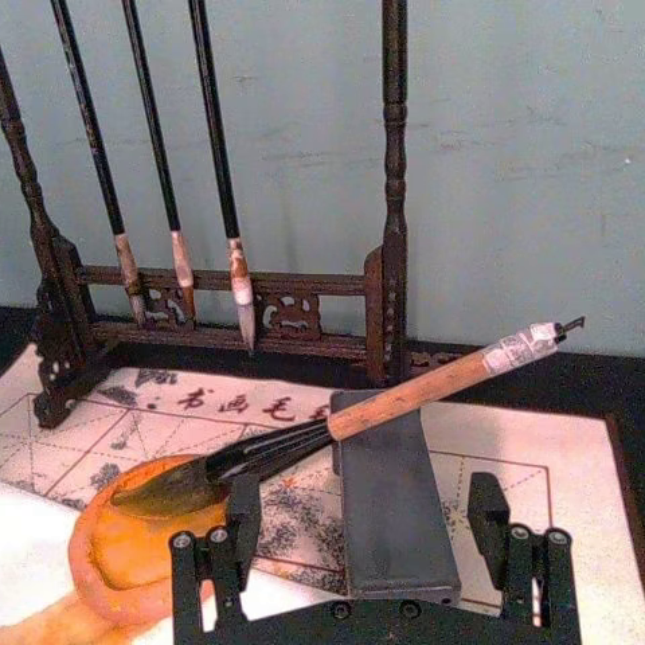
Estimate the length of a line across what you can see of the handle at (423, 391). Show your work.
Real size ~ 12.3 cm
Edges: (330, 433), (569, 327)
Size in pixels = sqrt((569 - 330)**2 + (433 - 327)**2) = 261 px
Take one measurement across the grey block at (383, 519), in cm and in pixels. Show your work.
Real size ~ 4.2 cm
Edges: (344, 529), (439, 506)
Size in pixels = sqrt((439 - 344)**2 + (529 - 506)**2) = 98 px
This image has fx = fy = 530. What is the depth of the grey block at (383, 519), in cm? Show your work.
Depth = focal length * real size / size in pixels = 530 * 4.2 / 98 = 22.7 cm
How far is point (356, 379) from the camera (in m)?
0.417
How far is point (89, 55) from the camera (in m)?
0.434
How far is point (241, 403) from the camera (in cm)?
40.3
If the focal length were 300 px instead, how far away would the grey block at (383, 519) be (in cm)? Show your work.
Depth = focal length * real size / size in pixels = 300 * 4.2 / 98 = 12.9 cm
